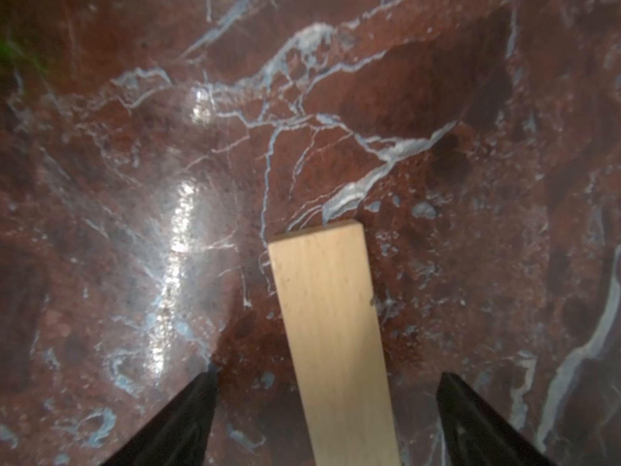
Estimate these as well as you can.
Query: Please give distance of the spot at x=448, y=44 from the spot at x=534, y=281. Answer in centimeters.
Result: 8.8
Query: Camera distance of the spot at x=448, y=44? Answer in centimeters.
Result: 8.4
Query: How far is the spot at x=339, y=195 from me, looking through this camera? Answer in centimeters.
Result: 9.0
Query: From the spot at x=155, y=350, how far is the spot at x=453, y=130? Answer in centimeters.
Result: 12.8
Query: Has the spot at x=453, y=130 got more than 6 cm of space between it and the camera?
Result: Yes
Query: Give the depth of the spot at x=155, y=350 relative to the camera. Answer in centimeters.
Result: 9.7
